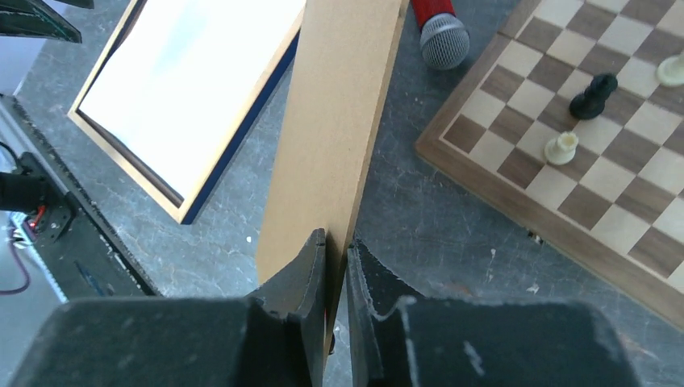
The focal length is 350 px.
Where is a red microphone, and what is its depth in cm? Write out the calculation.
Position in the image: (445, 36)
Edges: (420, 36), (465, 27)
Size in pixels = sqrt((465 - 420)^2 + (36 - 27)^2) = 46 px
Real size: about 4.4 cm
Distance = focal length * real size / size in pixels = 350 * 4.4 / 46 = 33.5 cm
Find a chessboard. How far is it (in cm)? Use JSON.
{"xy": [599, 205], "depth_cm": 29.6}
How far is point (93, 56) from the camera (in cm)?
62.7
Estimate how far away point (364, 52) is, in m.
0.130
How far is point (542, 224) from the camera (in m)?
0.311
